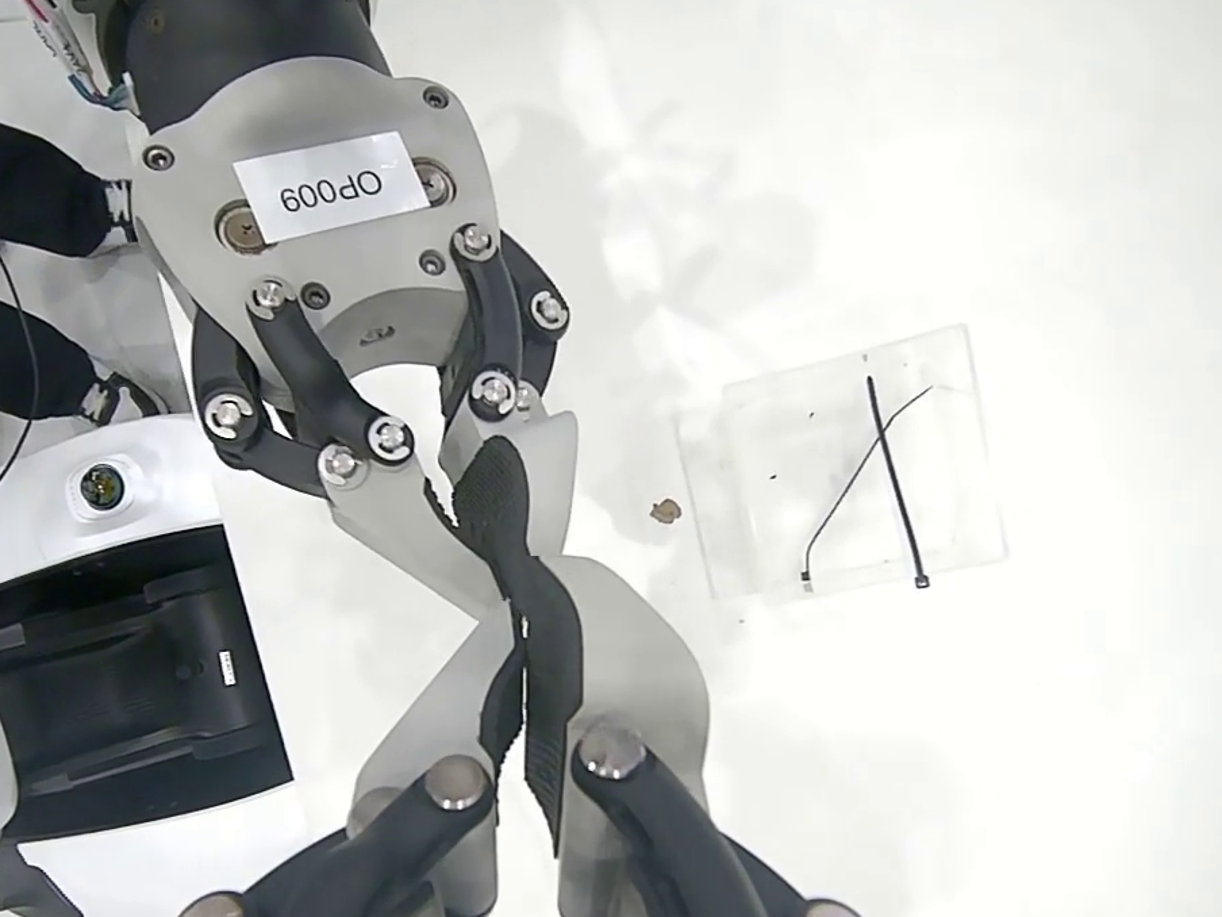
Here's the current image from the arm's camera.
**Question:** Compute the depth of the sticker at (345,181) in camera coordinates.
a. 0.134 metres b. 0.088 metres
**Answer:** a

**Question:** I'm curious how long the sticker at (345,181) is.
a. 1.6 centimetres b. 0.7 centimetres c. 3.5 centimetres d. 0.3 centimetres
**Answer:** c

